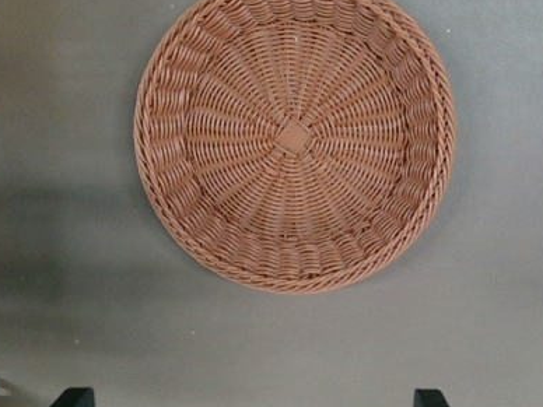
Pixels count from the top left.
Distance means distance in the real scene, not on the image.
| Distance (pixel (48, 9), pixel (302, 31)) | 253 mm |
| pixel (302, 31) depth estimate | 516 mm |
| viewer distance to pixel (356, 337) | 586 mm |
